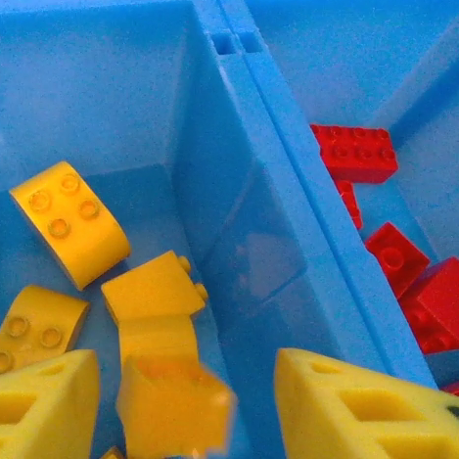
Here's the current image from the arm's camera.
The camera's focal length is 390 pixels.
Q: If a pointer landed on the yellow lego at [87, 241] when it was meant for the red lego brick at [402, 262], which direction would correct it, right or left? Answer in JSON.
A: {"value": "right"}
Q: If a sideways scanning beam hits the red lego brick at [402, 262] after the yellow lego at [87, 241], is it travelling toward the right or left? Answer in JSON.
A: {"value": "right"}
